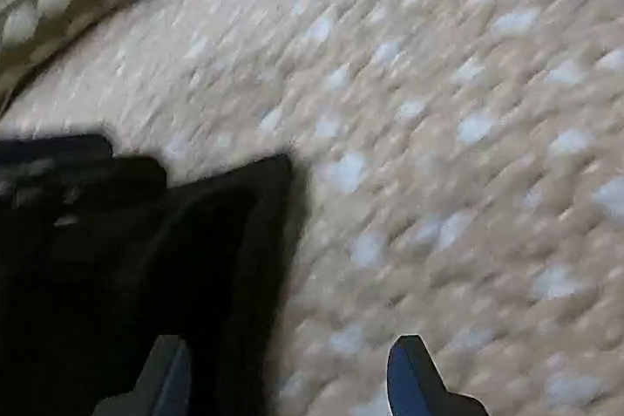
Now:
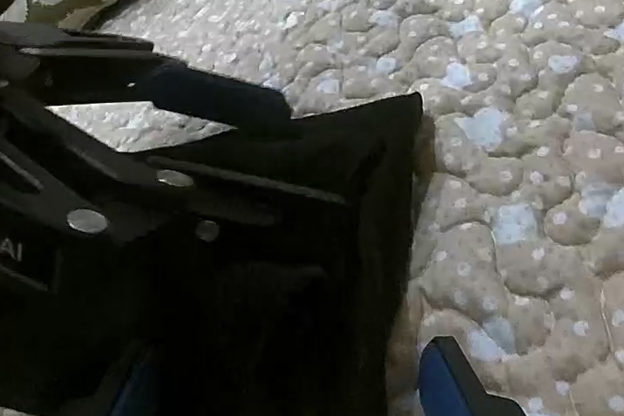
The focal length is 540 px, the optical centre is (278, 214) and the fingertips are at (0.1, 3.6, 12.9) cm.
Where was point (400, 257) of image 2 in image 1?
[279, 285]
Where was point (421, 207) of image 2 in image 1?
[295, 245]
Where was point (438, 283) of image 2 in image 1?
[308, 300]
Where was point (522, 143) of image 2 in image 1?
[374, 185]
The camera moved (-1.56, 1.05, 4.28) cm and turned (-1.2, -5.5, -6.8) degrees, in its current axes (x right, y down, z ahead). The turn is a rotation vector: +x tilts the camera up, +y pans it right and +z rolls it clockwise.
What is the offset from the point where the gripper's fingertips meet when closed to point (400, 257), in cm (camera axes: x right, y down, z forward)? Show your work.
Match in image 1: (279, 285)
Lens distortion: small
With the camera's turn undone = (279, 285) rotated by (1.2, 5.5, 6.8) degrees = (323, 277)
Disparity in x = 323 - 400 = -77 px
Pixels from centre = 323 - 278 = 45 px
Depth = (focal length × move right - pixels from centre × move ahead) / disparity = (540 × (-1.56) - 45 × 4.28) / (-77) = (-842.4 - 192.6) / (-77) = -1035 / (-77) = 13.4 cm
Right of the camera = (x - centre x) × depth / focal length = (400 - 278) × 13.4 / 540 = 3.0 cm
Down from the camera = (y - centre y) × depth / focal length = (257 - 214) × 13.4 / 540 = 1.1 cm
Offset = (right, down, depth) - fingertips = (3.0, 1.1, 13.4) - (0.1, 3.6, 12.9) = (2.9, -2.5, 0.5) cm
Between the fingers? no
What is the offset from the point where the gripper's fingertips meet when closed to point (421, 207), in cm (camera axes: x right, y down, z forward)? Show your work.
Match in image 1: (295, 245)
Lens distortion: small
With the camera's turn undone = (295, 245) rotated by (1.2, 5.5, 6.8) degrees = (344, 239)
Disparity in x = 344 - 421 = -77 px
Pixels from centre = 344 - 278 = 66 px
Depth = (focal length × move right - pixels from centre × move ahead) / disparity = (540 × (-1.56) - 66 × 4.28) / (-77) = (-842.4 - 282.48) / (-77) = -1124.88 / (-77) = 14.6 cm
Right of the camera = (x - centre x) × depth / focal length = (421 - 278) × 14.6 / 540 = 3.9 cm
Down from the camera = (y - centre y) × depth / focal length = (207 - 214) × 14.6 / 540 = -0.2 cm
Offset = (right, down, depth) - fingertips = (3.9, -0.2, 14.6) - (0.1, 3.6, 12.9) = (3.8, -3.8, 1.7) cm
Between the fingers? no
